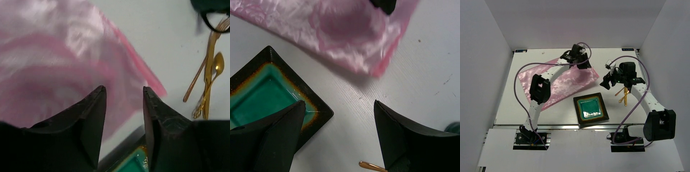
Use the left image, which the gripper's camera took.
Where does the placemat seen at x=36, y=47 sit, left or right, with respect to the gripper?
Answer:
Left.
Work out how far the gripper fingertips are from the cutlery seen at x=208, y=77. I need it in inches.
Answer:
Approx. 13.2 in.
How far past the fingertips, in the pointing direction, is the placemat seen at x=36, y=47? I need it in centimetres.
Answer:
Approx. 7.6 cm.
